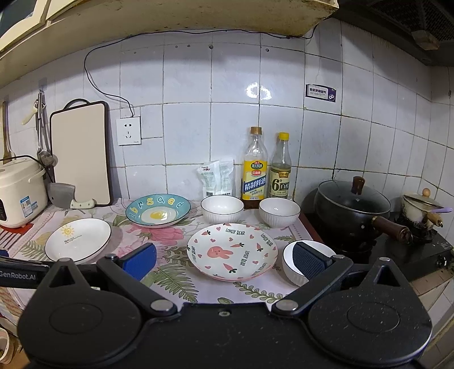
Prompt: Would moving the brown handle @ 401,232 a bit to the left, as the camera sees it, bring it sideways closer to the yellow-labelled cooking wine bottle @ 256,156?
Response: yes

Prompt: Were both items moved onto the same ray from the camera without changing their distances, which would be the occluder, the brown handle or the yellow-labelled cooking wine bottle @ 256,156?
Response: the brown handle

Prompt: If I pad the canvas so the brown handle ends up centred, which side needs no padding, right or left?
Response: left

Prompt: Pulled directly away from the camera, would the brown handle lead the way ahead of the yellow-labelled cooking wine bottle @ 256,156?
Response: no

